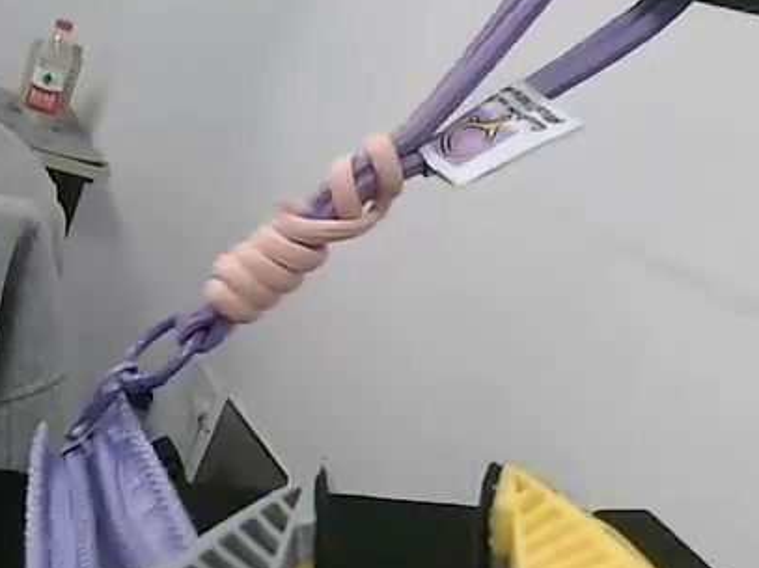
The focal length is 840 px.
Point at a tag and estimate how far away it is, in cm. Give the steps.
Position in the image: (515, 121)
Edge pixels: (428, 163), (552, 103)
Span in pixels = √((552 − 428)² + (163 − 103)²) = 138 px
Physical span ≈ 3.4 cm
Distance = focal length × physical span ÷ span in pixels = 840 × 3.4 ÷ 138 = 20.7 cm
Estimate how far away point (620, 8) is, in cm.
97.7
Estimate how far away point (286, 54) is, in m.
1.73
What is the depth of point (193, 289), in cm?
187.9
